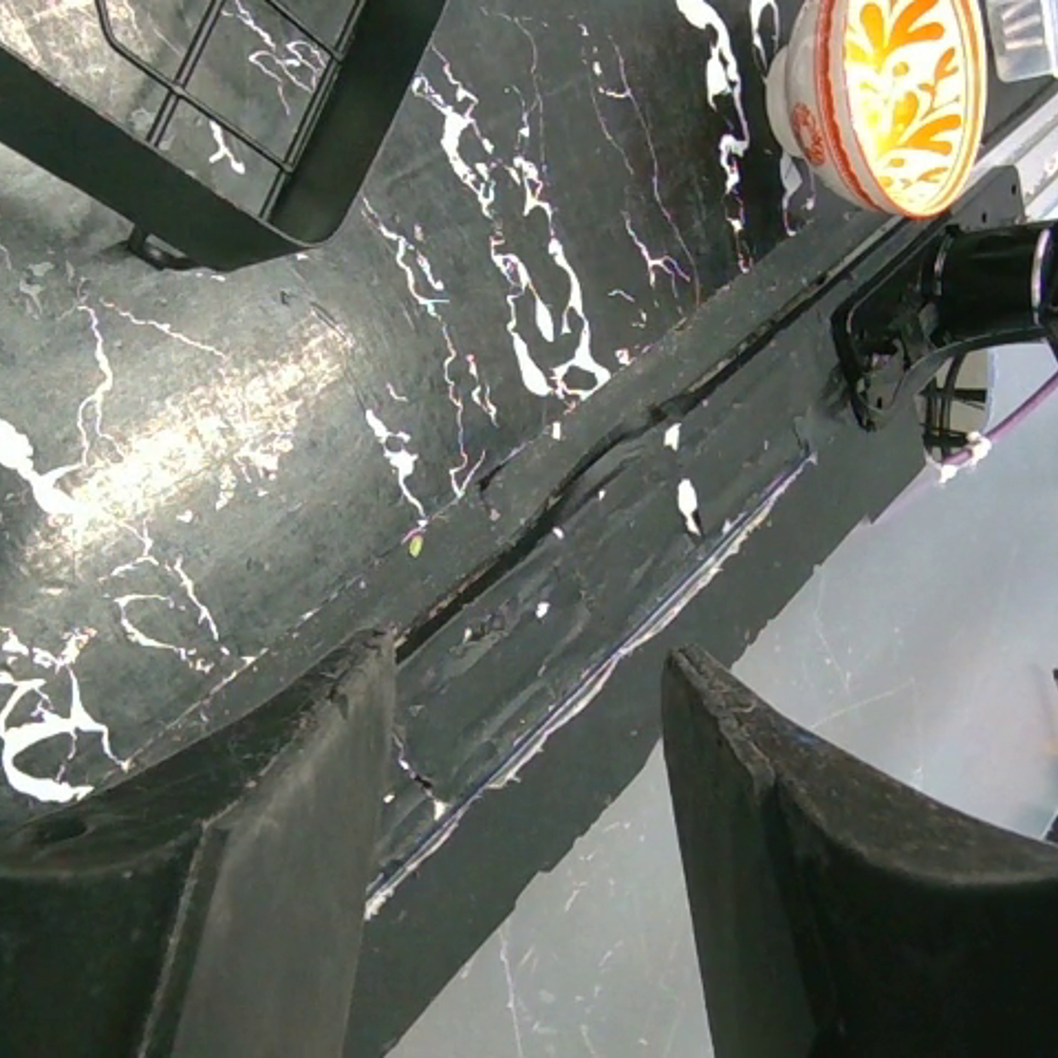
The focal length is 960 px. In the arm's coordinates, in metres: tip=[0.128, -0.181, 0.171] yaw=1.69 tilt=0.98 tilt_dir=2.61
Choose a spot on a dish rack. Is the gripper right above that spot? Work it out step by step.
Dish rack: pixel (285, 166)
Where the gripper would land: (150, 535)
Error right in the picture ≈ 0.030 m
Error up in the picture ≈ 0.098 m
Picture right, in the arm's axes = (cos(yaw), sin(yaw)) = (cos(1.69), sin(1.69)) = (-0.119, 0.993)
Picture up, in the arm's axes = (-sin(yaw), cos(yaw)) = (-0.993, -0.119)
Move = error right × picture right + error up × picture up = 0.030 × (-0.119, 0.993) + 0.098 × (-0.993, -0.119) = (-0.101, 0.018) m
Goal = tip + move = (0.128, -0.181) + (-0.101, 0.018) = (0.027, -0.163) m
Distance to move = √((-0.101)² + 0.018²) = 0.103 m
Lined up (within 0.02 m)? 0.103 ≥ 0.02, so no
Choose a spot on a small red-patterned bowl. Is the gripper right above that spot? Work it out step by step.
Small red-patterned bowl: pixel (876, 71)
Where the gripper would land: (150, 535)
Error right in the picture ≈ 0.324 m
Error up in the picture ≈ 0.184 m
Picture right, in the arm's axes = (cos(yaw), sin(yaw)) = (cos(1.69), sin(1.69)) = (-0.119, 0.993)
Picture up, in the arm's axes = (-sin(yaw), cos(yaw)) = (-0.993, -0.119)
Move = error right × picture right + error up × picture up = 0.324 × (-0.119, 0.993) + 0.184 × (-0.993, -0.119) = (-0.221, 0.300) m
Goal = tip + move = (0.128, -0.181) + (-0.221, 0.300) = (-0.093, 0.119) m
Distance to move = √((-0.221)² + 0.300²) = 0.373 m
Lined up (within 0.02 m)? 0.373 ≥ 0.02, so no
